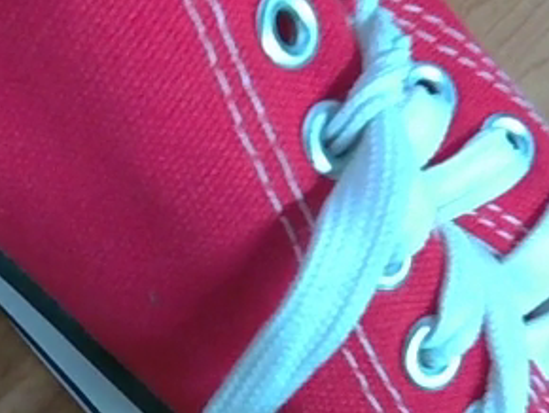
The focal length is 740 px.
The camera depth at the spot at [220, 321] is nine centimetres.
The distance between the lens and the spot at [548, 275] is twelve centimetres.
Relative to the camera, the spot at [148, 230] sits at a depth of nine centimetres.
From the viewpoint of this photo, the spot at [432, 277] is ten centimetres away.
